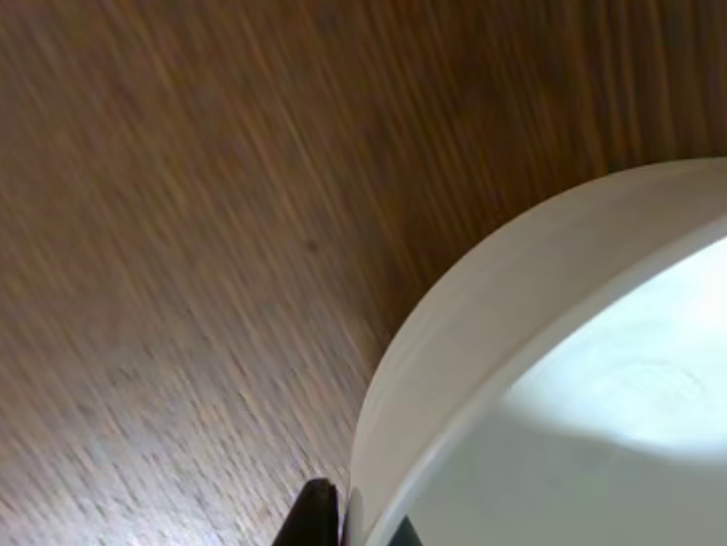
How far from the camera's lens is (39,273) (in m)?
0.102

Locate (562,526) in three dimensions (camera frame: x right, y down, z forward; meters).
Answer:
(0.039, 0.050, 0.127)

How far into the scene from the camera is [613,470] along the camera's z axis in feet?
0.406

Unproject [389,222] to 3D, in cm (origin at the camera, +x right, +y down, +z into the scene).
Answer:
(0.4, -0.8, 10.2)

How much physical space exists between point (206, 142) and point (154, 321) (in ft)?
0.103

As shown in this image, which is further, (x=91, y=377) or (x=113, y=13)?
(x=91, y=377)

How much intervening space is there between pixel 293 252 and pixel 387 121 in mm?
25

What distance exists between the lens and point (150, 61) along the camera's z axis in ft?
0.298

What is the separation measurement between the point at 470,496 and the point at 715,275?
5.7cm

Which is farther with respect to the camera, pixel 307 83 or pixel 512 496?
pixel 512 496

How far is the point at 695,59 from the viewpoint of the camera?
9.5cm

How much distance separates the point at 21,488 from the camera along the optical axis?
0.390ft

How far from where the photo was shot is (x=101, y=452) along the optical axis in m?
0.117

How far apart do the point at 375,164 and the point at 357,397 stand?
4.2 cm

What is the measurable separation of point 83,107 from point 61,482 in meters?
0.069

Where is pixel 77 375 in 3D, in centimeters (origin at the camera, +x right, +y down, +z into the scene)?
(-4.9, 1.8, 11.0)

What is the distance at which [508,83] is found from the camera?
9.5 centimetres

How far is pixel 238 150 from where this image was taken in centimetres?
9.6

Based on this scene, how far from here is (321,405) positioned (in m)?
0.115

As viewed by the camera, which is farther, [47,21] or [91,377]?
[91,377]

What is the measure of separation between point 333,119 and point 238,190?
0.018 meters
